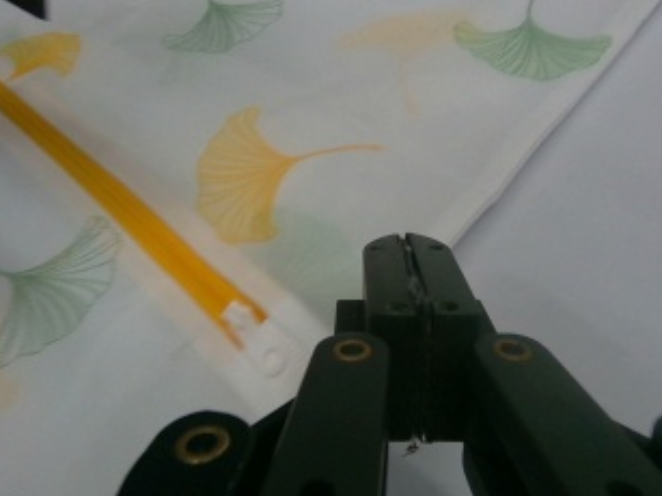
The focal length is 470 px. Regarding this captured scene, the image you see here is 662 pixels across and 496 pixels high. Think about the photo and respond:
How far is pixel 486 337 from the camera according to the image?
69 mm

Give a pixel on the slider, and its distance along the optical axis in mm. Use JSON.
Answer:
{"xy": [259, 335], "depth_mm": 130}

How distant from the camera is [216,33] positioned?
0.205m

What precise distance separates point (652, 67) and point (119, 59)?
21.0 centimetres

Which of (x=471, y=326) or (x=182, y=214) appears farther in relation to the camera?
(x=182, y=214)

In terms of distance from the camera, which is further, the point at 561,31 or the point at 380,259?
the point at 561,31

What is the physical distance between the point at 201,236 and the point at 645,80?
0.157 meters

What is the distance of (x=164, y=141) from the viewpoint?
0.176 m

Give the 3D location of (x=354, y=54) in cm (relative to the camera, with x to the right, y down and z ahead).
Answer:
(1.0, -7.6, 18.3)

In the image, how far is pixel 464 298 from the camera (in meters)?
0.072

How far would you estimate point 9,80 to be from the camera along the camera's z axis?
217 mm

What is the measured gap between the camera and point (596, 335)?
11.4 centimetres

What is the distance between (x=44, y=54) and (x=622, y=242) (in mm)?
248

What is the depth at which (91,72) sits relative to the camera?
207mm

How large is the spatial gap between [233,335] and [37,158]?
118mm

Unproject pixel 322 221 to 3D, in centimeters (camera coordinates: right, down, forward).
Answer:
(-0.2, -0.8, 14.6)

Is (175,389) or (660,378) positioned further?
(175,389)

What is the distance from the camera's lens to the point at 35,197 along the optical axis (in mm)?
177
